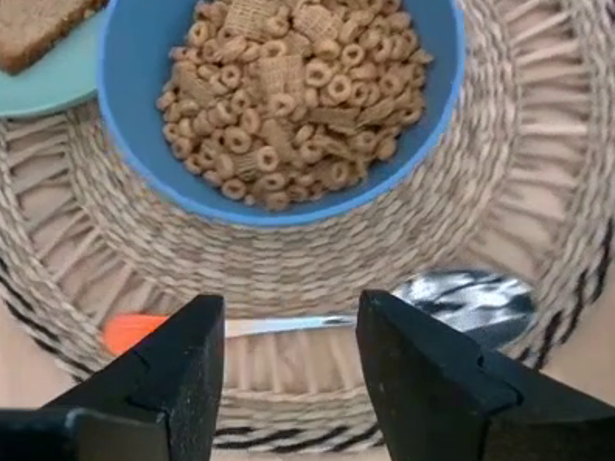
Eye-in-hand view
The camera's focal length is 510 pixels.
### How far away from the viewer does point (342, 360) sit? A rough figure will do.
~248 millimeters

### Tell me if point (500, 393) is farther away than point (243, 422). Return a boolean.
false

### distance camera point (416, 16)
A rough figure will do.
~233 millimeters

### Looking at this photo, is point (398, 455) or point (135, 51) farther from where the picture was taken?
point (135, 51)

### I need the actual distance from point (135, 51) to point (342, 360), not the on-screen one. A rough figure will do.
~177 millimeters

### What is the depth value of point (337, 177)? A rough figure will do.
~239 millimeters

